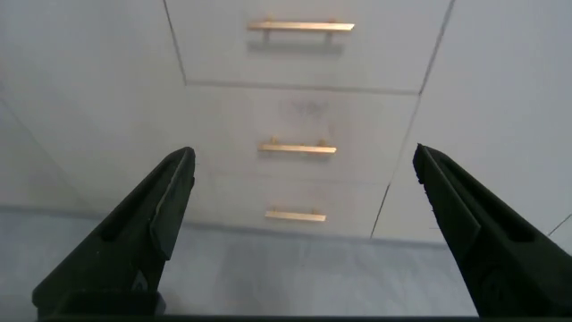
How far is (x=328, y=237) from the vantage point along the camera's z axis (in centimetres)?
83.7

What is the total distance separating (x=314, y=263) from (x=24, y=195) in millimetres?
843

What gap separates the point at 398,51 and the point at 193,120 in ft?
1.255

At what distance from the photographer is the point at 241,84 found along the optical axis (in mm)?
508

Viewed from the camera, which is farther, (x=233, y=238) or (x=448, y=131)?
(x=233, y=238)

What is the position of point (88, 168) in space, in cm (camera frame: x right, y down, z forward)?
(-47.5, 2.0, 70.1)

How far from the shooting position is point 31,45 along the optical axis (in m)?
0.463

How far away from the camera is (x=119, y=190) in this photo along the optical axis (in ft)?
2.480

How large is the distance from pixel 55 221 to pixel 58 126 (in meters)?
0.467

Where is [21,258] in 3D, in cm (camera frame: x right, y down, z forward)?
(-75.1, 28.0, 82.9)

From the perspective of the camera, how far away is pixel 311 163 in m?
0.629

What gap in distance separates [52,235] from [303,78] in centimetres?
89.9

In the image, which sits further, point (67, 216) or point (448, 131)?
point (67, 216)

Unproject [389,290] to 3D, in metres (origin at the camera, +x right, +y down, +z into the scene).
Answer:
(0.267, 0.333, 0.745)

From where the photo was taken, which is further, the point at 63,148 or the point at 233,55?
the point at 63,148

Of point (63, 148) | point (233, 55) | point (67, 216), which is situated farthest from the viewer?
point (67, 216)

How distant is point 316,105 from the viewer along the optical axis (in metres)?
0.526

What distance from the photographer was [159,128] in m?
0.584

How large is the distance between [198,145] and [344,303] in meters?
0.530

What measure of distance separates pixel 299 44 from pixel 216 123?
0.742 feet

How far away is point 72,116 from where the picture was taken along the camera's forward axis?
1.881 ft

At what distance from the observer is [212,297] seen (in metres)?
0.742

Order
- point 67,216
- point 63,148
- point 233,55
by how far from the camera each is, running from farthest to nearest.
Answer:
point 67,216, point 63,148, point 233,55
